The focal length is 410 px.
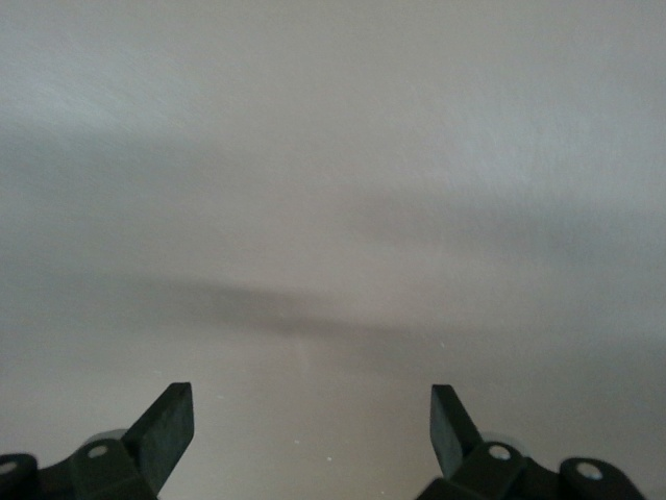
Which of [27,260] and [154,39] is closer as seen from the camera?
[154,39]

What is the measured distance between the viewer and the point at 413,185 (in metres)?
0.232

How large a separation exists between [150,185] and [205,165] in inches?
1.32

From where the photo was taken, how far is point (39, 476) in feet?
0.328

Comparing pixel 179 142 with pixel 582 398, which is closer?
pixel 179 142

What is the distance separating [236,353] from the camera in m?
0.251

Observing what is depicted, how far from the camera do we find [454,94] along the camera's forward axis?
0.222m

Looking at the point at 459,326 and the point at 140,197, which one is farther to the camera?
the point at 459,326

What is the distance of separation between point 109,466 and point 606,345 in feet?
0.932

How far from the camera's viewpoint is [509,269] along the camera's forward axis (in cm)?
24.6

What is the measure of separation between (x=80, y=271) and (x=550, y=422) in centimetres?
31.6

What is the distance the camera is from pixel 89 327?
0.244 meters

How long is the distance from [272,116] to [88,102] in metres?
0.098

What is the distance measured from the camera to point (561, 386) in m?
0.265

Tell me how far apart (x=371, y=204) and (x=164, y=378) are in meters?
0.168

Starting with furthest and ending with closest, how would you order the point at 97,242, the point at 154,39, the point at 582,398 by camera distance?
1. the point at 582,398
2. the point at 97,242
3. the point at 154,39

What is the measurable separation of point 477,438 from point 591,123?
20.0cm

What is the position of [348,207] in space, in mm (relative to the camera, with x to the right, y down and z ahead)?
(9, -24, 234)

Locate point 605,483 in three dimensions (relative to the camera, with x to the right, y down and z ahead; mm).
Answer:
(62, 54, 91)

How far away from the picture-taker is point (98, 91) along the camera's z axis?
0.215 m

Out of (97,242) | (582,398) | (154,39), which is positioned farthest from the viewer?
(582,398)

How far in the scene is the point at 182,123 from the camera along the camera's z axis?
0.220m

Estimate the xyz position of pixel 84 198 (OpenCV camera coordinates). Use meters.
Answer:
(-0.140, -0.029, 0.227)
